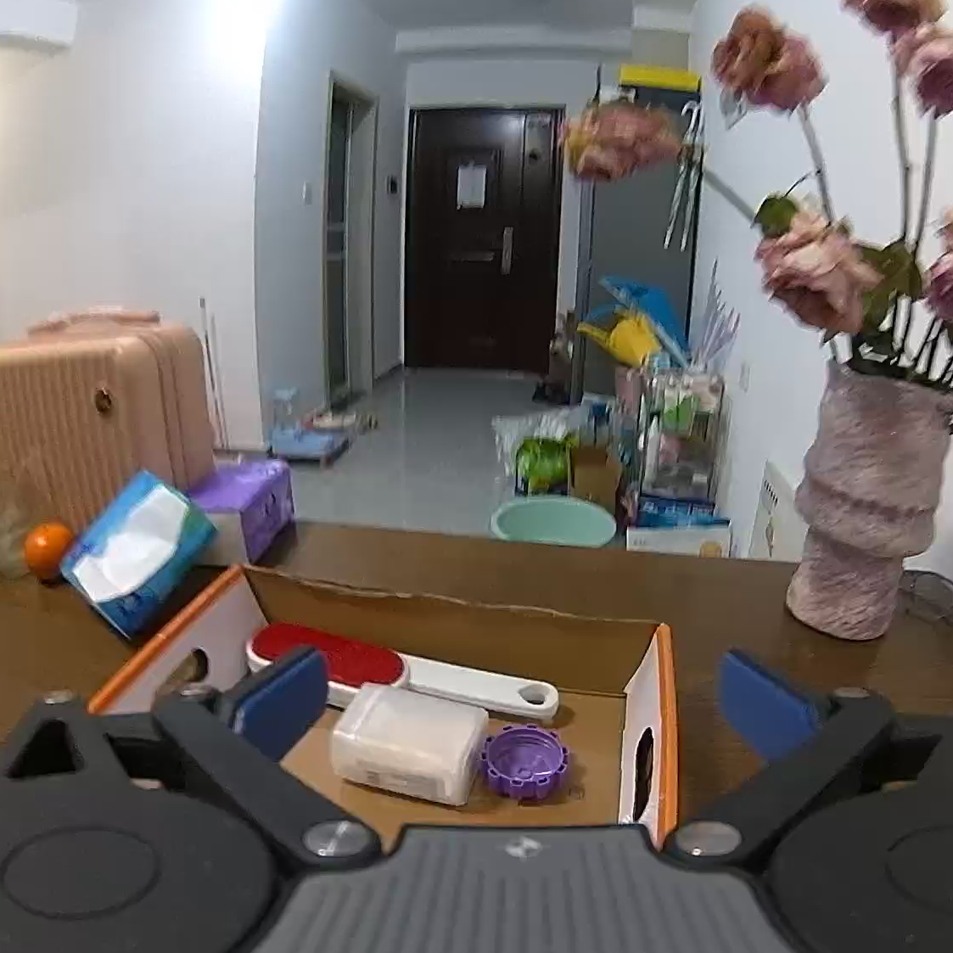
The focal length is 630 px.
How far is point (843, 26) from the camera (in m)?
0.866
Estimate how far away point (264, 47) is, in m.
2.107
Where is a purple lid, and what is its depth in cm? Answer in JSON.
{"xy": [525, 759], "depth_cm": 36.2}
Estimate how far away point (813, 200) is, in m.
1.197
